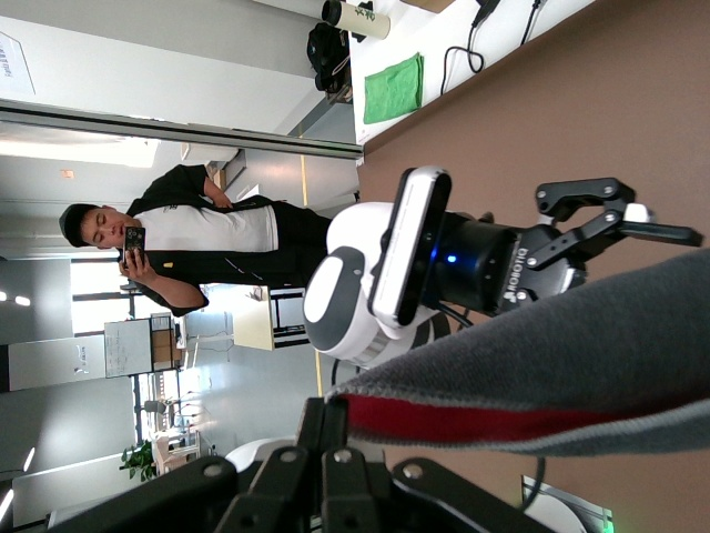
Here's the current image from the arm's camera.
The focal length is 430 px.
**how much deeper in the frame is the spot at <503, 77> than the spot at <127, 514>
In centimetres, please.**
86.0 cm

**how much deeper in the frame is the spot at <665, 176> than the spot at <652, 394>
In centimetres, please.**
52.3 cm

**how much deeper in the frame is the spot at <139, 263> than the spot at <459, 79>
In centimetres, please.**
72.8 cm

